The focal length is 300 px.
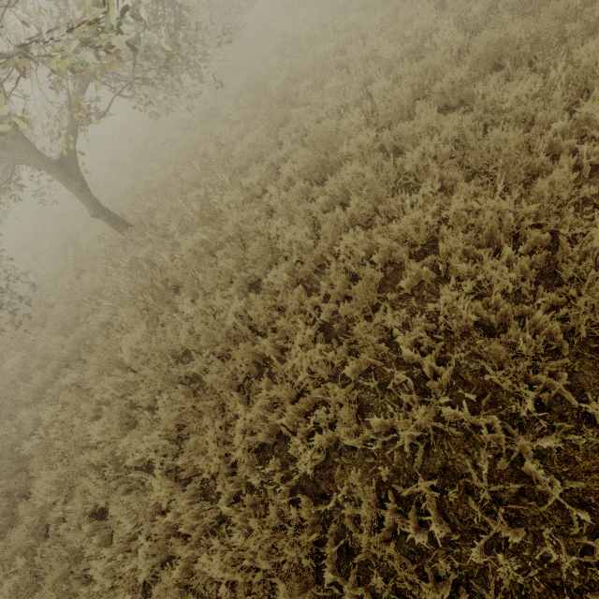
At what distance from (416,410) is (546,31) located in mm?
5790

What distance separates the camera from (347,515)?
10.1ft

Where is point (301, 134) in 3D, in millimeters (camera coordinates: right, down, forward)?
(56, -3986, 7227)

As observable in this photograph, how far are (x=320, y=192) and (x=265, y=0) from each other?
16.7 metres

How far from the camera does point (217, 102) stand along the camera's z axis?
10.7 m

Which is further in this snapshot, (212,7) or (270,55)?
(212,7)

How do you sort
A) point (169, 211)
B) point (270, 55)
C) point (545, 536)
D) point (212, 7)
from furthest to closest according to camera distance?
point (212, 7) → point (270, 55) → point (169, 211) → point (545, 536)

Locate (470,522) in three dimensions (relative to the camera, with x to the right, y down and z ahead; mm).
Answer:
(1545, 2019, 2709)

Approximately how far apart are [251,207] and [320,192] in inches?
68.5

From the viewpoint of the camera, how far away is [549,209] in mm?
3357

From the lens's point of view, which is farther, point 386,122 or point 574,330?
point 386,122

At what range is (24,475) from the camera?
5.82m

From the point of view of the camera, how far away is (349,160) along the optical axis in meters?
5.91

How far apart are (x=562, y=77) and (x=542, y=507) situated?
5278 mm

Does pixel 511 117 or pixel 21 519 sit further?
pixel 21 519

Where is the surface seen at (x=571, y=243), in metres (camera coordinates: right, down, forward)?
(3.09, -0.63, 3.40)

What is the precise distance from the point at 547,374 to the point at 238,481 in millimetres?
3680

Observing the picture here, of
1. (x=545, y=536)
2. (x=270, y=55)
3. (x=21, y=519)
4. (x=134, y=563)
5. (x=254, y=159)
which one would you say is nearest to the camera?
(x=545, y=536)

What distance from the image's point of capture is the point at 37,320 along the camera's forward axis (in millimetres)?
9984

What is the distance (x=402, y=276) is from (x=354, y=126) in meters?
3.79

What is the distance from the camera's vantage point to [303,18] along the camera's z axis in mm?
10781

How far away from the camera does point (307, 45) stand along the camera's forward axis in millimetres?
9039

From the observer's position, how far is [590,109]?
3.63 metres
